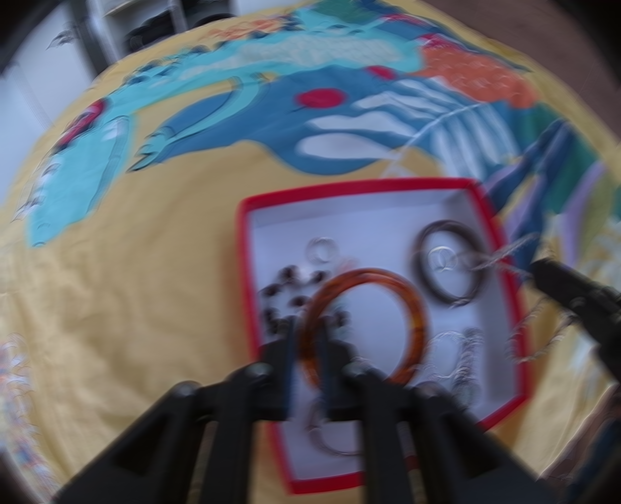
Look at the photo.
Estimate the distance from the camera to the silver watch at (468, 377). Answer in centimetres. 14.8 centimetres.
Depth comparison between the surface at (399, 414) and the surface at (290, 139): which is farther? The surface at (290, 139).
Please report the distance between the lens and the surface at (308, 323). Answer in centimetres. 11.6 centimetres.
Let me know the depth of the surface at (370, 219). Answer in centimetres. 19.4 centimetres.
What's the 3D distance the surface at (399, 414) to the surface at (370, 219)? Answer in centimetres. 15.8 centimetres.
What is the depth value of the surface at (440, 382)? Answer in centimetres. 15.1 centimetres.
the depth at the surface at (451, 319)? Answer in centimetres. 16.7 centimetres.
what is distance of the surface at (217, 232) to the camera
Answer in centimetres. 18.9 centimetres.
